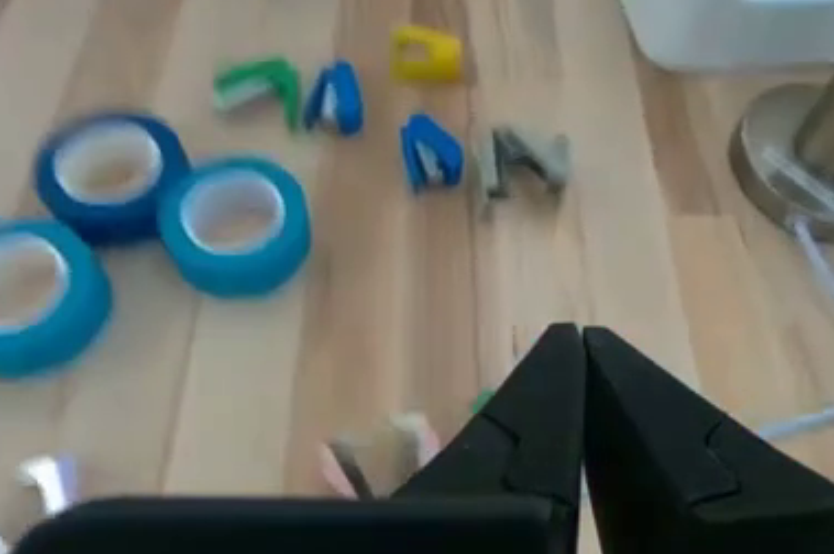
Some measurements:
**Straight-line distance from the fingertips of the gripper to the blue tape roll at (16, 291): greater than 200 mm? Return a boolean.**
True

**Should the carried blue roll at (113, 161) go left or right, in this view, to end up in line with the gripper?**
Right.

